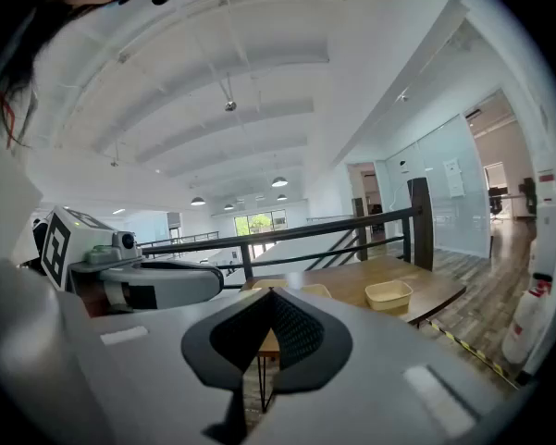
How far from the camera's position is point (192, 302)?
9.5 centimetres

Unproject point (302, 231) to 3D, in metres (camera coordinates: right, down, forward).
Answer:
(0.188, 0.070, 1.045)

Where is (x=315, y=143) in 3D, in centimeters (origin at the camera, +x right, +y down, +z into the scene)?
(106.3, -223.3, 361.2)

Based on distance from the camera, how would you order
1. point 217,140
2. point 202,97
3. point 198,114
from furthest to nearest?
point 217,140, point 198,114, point 202,97

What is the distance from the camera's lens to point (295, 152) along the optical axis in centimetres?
459.8

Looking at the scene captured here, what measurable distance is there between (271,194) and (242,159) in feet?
5.985

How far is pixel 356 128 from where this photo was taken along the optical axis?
5.198ft

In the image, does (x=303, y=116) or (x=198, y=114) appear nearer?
(x=198, y=114)

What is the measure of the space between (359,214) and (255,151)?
3667mm

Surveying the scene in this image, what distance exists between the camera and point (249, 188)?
5719 mm

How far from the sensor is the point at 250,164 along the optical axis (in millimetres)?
4889

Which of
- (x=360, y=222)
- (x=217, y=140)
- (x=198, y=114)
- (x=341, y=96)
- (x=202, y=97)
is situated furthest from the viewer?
(x=217, y=140)

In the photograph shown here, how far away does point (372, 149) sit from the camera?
308.8 centimetres

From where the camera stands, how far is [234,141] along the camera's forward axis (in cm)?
365.1

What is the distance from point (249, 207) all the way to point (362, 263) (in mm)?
5203

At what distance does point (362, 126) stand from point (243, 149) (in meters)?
3.570

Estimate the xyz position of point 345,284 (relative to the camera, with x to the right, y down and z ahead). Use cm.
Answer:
(33.8, 31.0, 63.3)

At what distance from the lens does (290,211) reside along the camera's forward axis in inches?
224.12

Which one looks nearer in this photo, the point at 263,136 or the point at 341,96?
the point at 341,96

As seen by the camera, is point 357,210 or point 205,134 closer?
point 357,210

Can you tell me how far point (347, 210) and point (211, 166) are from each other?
459.5 centimetres

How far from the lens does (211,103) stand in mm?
2299

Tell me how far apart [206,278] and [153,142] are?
190.91 inches
